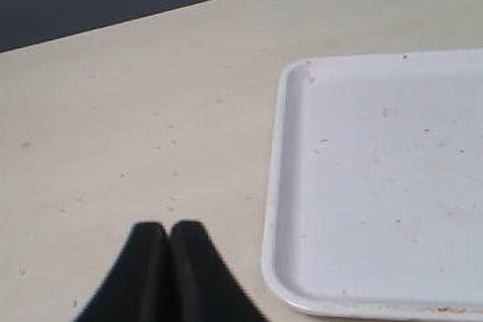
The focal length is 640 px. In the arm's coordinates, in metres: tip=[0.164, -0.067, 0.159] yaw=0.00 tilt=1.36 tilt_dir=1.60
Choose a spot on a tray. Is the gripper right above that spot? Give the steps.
Tray: at (424, 181)
Going straight down, the gripper lands: below the picture
Offset right in the picture: about 0.139 m
Offset up in the picture: about 0.231 m
Picture right, in the arm's axes = (cos(yaw), sin(yaw)) = (cos(0.00), sin(0.00)) = (1.000, 0.000)
Picture up, in the arm's axes = (-sin(yaw), cos(yaw)) = (0.000, 1.000)
Move = offset right * picture right + offset up * picture up = 0.139 * (1.000, 0.000) + 0.231 * (0.000, 1.000) = (0.139, 0.231) m
New position = tip + move = (0.164, -0.067) + (0.139, 0.231) = (0.303, 0.164) m
Distance to move = sqrt(0.139^2 + 0.231^2) = 0.270 m
Lined up (within 0.02 m)? 0.270 >= 0.02, so no
